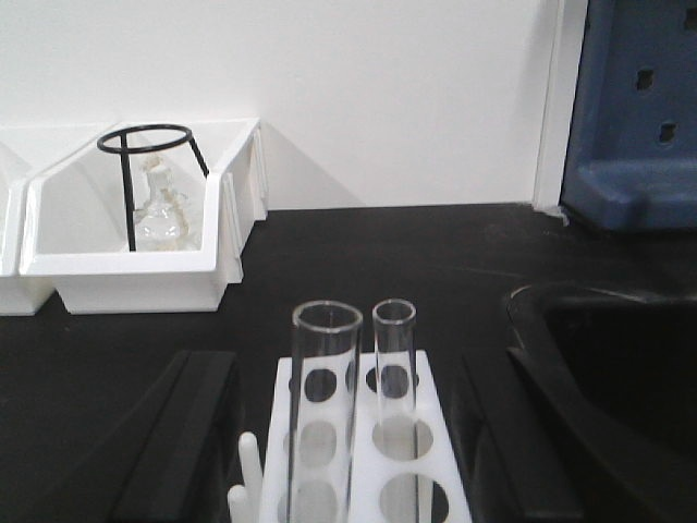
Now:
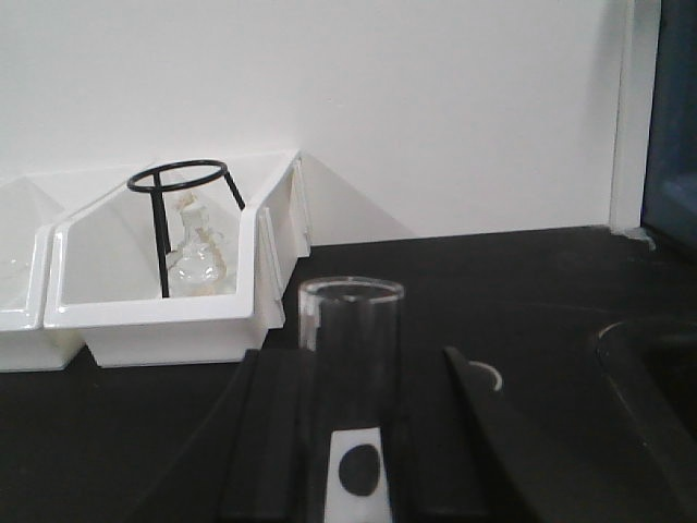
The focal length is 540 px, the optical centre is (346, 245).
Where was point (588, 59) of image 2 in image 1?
[523, 53]
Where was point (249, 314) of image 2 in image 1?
[212, 269]
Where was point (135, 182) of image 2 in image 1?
[104, 143]
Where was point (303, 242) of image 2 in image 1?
[260, 206]
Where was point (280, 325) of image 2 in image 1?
[238, 280]
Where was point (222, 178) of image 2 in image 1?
[187, 143]
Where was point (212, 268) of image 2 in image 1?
[175, 226]
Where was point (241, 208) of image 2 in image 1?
[205, 173]
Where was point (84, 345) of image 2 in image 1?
[54, 293]
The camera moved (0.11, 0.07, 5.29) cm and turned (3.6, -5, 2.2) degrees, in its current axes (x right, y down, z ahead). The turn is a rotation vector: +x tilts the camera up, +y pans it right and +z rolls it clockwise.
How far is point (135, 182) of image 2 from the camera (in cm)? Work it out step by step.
In image 1: (104, 143)
Lens distortion: small
Corrected for the turn = (104, 143) rotated by (-3.6, 5, -2.2) degrees = (158, 189)
Shift in x = 158 − 135 = 23 px
Pixels from centre = 158 − 346 = -188 px
Depth = (focal length × move right − pixels from centre × move ahead) / shift = (540 × 0.11 − (-188) × 5.29) / 23 = (59.4 − (-994.52)) / 23 = 1053.92 / 23 = 45.8 cm
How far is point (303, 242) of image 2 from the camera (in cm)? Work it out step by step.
In image 1: (260, 206)
Lens distortion: small
Corrected for the turn = (260, 206) rotated by (-3.6, 5, -2.2) degrees = (307, 243)
Shift in x = 307 − 303 = 4 px, too small to triangulate
Depth by eye ≈ 56.0 cm
